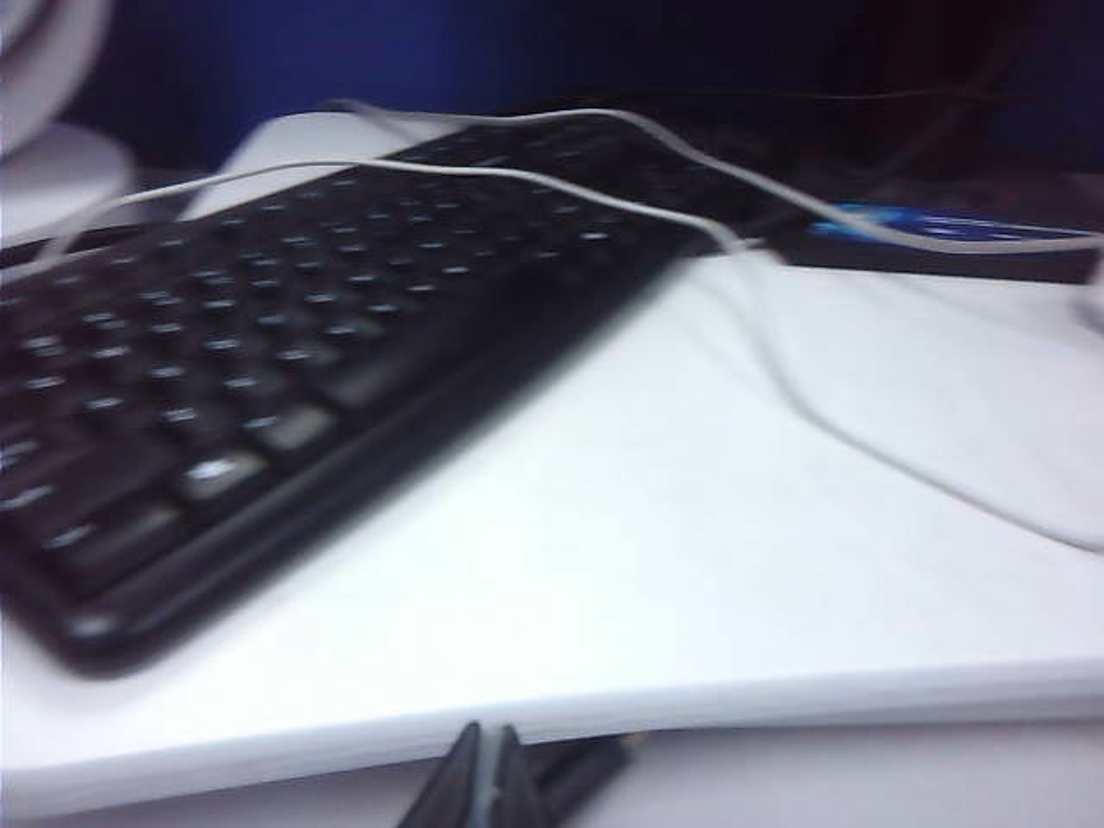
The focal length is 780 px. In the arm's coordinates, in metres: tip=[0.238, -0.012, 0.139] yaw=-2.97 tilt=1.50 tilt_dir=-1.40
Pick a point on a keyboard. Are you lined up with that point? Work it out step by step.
Keyboard: pixel (259, 345)
Going straight down, the gripper lands: below the picture
Gap right in the picture ≈ -0.079 m
Gap up in the picture ≈ 0.141 m
Picture right, in the arm's axes = (cos(yaw), sin(yaw)) = (cos(-2.97), sin(-2.97)) = (-0.985, -0.171)
Picture up, in the arm's axes = (-sin(yaw), cos(yaw)) = (0.171, -0.985)
Move = gap right * picture right + gap up * picture up = -0.079 * (-0.985, -0.171) + 0.141 * (0.171, -0.985) = (0.102, -0.125) m
Goal = tip + move = (0.238, -0.012) + (0.102, -0.125) = (0.340, -0.137) m
Length of the move = sqrt(0.102^2 + (-0.125)^2) = 0.161 m
Lined up (within 0.02 m)? 0.161 >= 0.02, so no
